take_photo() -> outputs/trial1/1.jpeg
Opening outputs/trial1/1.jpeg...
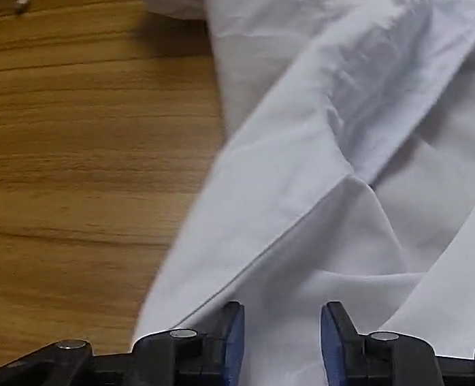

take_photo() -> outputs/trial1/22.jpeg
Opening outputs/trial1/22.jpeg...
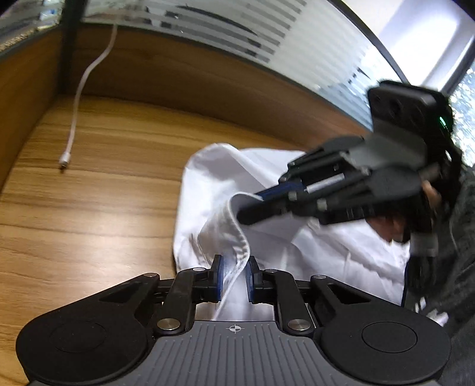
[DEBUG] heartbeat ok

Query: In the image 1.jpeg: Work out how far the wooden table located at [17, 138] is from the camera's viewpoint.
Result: Approx. 12.3in.
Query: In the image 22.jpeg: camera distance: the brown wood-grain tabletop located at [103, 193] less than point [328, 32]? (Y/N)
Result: Y.
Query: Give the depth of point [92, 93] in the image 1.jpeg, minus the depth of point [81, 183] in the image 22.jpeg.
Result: 5.1in.
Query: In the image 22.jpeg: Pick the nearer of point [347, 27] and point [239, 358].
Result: Point [239, 358].
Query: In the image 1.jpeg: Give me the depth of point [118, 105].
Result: Approx. 12.5in.
